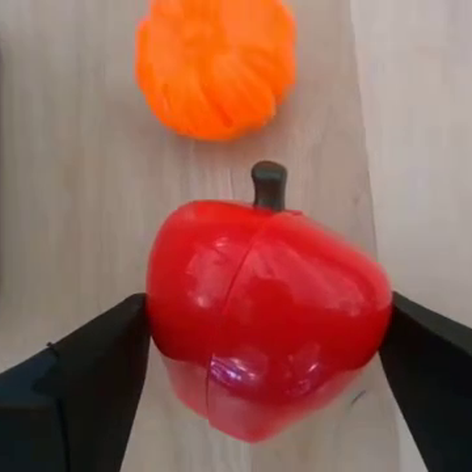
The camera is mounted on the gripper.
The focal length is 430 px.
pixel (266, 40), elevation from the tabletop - 3.6 centimetres
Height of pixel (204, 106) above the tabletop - 3.3 centimetres
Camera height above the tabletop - 14.6 centimetres
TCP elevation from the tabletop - 3.6 centimetres
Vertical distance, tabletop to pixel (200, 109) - 3.2 centimetres
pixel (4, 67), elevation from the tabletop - 0.0 centimetres
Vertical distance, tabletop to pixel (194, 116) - 3.0 centimetres
